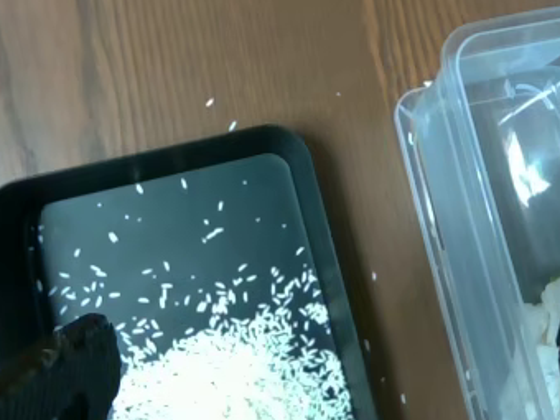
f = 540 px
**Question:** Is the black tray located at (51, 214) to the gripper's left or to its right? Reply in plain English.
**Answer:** To line up with the black tray located at (51, 214), the gripper must shift left.

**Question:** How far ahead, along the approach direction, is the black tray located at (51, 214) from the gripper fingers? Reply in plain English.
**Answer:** Measured along the approach axis, the fingertips are short of the black tray located at (51, 214) by 0.203 m.

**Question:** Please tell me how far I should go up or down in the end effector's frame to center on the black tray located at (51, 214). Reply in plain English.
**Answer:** The up/down move of the end effector in its own frame that lines it up with the black tray located at (51, 214) is 0.105 m down.

